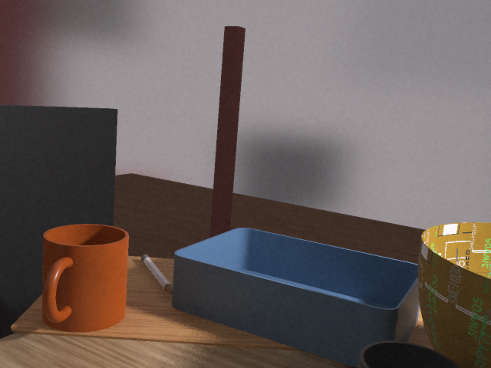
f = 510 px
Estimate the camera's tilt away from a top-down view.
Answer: 81 degrees
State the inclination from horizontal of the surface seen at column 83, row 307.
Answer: 90 degrees
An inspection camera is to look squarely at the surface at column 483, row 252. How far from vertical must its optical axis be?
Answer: 86 degrees
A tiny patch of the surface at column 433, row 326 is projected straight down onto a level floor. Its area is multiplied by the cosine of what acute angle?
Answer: 72 degrees
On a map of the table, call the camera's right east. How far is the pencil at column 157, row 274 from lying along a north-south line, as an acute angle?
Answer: 26 degrees
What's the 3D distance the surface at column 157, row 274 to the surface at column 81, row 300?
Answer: 15.4 centimetres
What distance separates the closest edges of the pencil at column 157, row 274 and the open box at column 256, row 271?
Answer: 0.7 centimetres
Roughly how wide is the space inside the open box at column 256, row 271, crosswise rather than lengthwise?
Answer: 15.4 centimetres
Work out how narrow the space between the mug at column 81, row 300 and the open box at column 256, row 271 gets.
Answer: 5.0 centimetres
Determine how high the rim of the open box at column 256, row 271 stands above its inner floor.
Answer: 5.6 centimetres
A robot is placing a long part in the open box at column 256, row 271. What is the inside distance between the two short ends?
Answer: 23.3 centimetres
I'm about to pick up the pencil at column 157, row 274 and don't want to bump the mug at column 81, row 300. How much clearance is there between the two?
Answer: 5.9 centimetres
